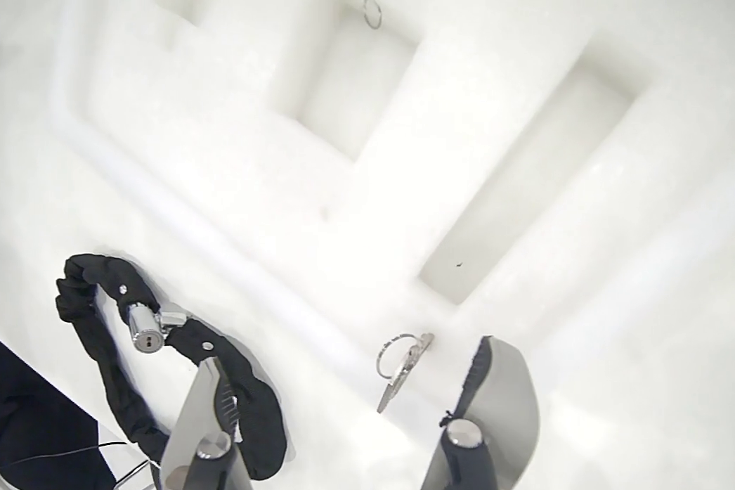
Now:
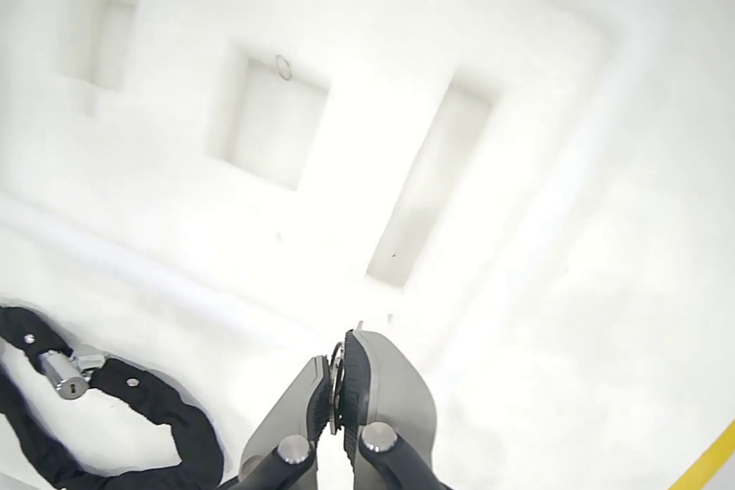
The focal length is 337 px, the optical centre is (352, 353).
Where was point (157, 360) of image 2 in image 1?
[235, 328]
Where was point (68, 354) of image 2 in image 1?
[154, 309]
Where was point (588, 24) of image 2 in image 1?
out of view
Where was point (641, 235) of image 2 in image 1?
out of view
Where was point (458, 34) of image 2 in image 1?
out of view
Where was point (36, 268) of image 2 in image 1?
[138, 220]
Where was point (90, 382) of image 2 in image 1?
[167, 339]
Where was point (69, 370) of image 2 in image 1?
[150, 323]
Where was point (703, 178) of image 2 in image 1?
out of view
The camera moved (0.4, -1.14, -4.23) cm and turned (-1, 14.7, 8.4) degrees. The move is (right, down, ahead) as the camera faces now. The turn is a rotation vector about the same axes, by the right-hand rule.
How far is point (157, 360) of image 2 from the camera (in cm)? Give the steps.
Match in image 1: (235, 328)
Lens distortion: small
Without the rotation = (235, 328) rotated by (1, -14.7, -8.4) degrees = (123, 345)
Parallax in x = 123 − 157 = -34 px
Pixels from centre = 123 − 352 = -229 px
Depth = (focal length × move right − pixels from centre × move ahead) ÷ parallax = (337 × 0.4 − (-229) × (-4.23)) ÷ (-34) = (134.8 − 968.67) ÷ (-34) = -833.87 ÷ (-34) = 24.5 cm
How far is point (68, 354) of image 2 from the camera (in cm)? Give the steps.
Match in image 1: (154, 309)
Lens distortion: too large to triangulate
Estimated depth ≈ 24.6 cm
